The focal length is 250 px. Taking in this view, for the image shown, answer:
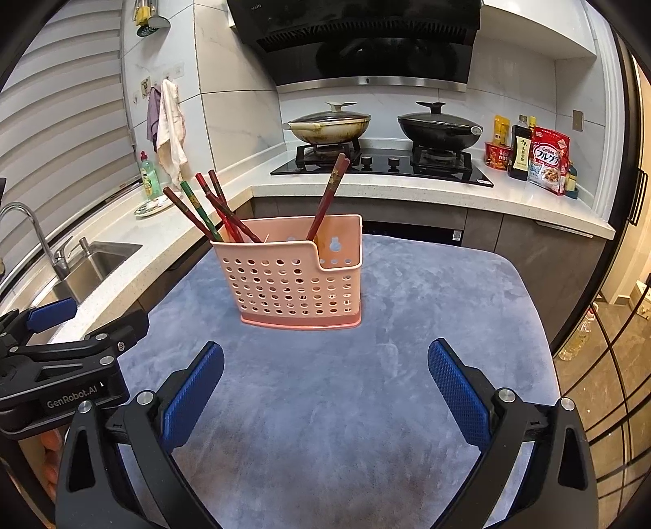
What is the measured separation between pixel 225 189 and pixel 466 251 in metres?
0.729

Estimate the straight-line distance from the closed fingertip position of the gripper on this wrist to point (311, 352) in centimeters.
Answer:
20.7

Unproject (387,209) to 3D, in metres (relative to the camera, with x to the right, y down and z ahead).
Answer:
(0.176, -0.183, 0.697)

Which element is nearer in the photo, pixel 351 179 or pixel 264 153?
pixel 351 179

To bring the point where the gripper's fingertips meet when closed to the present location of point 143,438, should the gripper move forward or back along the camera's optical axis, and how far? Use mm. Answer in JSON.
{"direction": "back", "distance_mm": 82}

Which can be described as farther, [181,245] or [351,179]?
[351,179]

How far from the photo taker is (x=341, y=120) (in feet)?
2.445

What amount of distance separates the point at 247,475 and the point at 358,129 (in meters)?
0.971

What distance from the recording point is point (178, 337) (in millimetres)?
349

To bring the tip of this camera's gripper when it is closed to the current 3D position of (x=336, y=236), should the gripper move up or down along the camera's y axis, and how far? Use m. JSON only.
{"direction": "up", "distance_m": 0.085}

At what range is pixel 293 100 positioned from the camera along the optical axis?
104.8cm

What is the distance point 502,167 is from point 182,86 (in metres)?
1.272

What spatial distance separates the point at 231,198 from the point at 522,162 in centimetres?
105.3

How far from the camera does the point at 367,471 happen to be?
0.642 feet

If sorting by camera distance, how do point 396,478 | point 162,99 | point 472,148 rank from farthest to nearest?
1. point 472,148
2. point 162,99
3. point 396,478

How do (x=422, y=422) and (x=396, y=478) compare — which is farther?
(x=422, y=422)

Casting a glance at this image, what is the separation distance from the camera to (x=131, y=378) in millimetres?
280

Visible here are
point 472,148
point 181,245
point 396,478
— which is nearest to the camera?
point 396,478

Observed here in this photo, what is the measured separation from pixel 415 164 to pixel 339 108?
348 mm

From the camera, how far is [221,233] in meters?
0.313

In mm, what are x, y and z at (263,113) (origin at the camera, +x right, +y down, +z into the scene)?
(-290, -735, 968)

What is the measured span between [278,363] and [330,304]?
0.344ft

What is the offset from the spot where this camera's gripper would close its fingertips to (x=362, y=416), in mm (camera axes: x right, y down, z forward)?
(38, 123, 119)

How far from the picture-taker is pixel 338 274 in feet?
0.972

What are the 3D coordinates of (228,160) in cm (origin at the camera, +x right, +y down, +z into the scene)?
(-36.5, -41.9, 81.5)

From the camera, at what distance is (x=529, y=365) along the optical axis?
25.2 cm

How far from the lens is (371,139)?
3.518 ft
